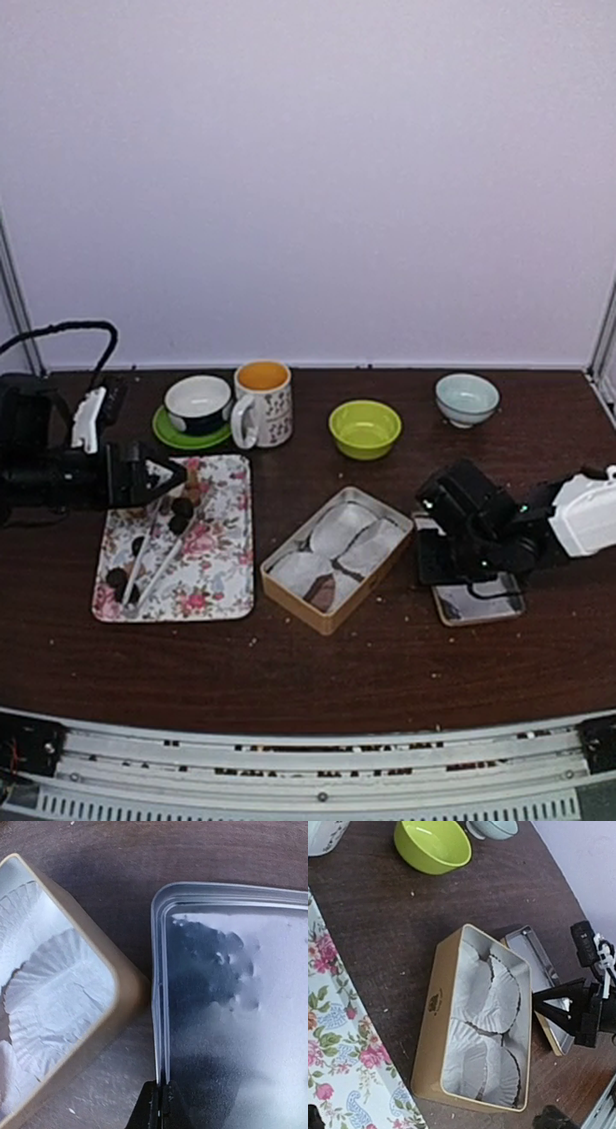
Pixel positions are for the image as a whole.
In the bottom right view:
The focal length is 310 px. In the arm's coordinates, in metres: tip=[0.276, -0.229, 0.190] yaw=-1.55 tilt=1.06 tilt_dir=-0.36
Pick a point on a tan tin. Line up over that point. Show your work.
Tan tin: at (437, 1037)
Going straight down, the gripper lands at: (310, 1116)
Gap right in the picture ~ 0.104 m
Gap up in the picture ~ 0.082 m
Picture right, in the arm's axes = (cos(yaw), sin(yaw)) = (cos(-1.55), sin(-1.55)) = (0.021, -1.000)
Picture up, in the arm's axes = (-sin(yaw), cos(yaw)) = (1.000, 0.021)
Move = gap right * picture right + gap up * picture up = 0.104 * (0.021, -1.000) + 0.082 * (1.000, 0.021) = (0.084, -0.102) m
New position = tip + move = (0.276, -0.229) + (0.084, -0.102) = (0.360, -0.331) m
Length of the move = sqrt(0.084**2 + (-0.102)**2) = 0.132 m
Lined up before moving (within 0.02 m)? 0.132 >= 0.02, so no
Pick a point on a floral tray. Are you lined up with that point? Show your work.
Floral tray: at (335, 1083)
Going straight down, the gripper lands at: (310, 1116)
Gap right in the picture ~ 0.019 m
Gap up in the picture ~ 0.031 m
Picture right, in the arm's axes = (cos(yaw), sin(yaw)) = (cos(-1.55), sin(-1.55)) = (0.021, -1.000)
Picture up, in the arm's axes = (-sin(yaw), cos(yaw)) = (1.000, 0.021)
Move = gap right * picture right + gap up * picture up = 0.019 * (0.021, -1.000) + 0.031 * (1.000, 0.021) = (0.031, -0.018) m
New position = tip + move = (0.276, -0.229) + (0.031, -0.018) = (0.307, -0.247) m
Length of the move = sqrt(0.031**2 + (-0.018)**2) = 0.036 m
Lined up (within 0.02 m)? 0.036 >= 0.02, so no
